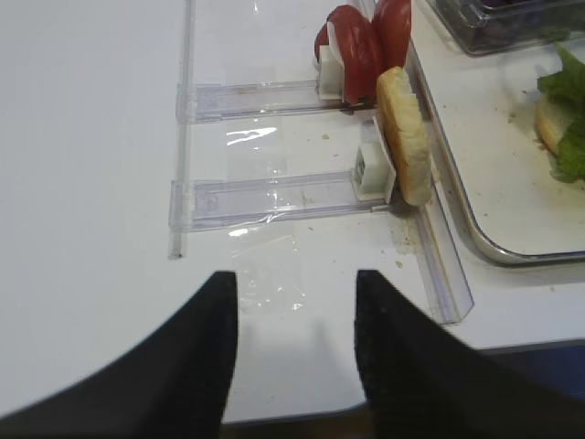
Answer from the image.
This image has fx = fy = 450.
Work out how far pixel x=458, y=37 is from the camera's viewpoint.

About 462 millimetres.

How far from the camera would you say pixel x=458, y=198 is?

About 357 millimetres.

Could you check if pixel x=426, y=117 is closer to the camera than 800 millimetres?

Yes.

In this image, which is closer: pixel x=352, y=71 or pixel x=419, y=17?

Pixel x=352, y=71.

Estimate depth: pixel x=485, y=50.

About 453 millimetres.

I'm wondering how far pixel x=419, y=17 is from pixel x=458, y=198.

About 238 millimetres.

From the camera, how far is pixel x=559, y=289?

About 324 millimetres.

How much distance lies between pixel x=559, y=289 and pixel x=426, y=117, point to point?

About 179 millimetres.

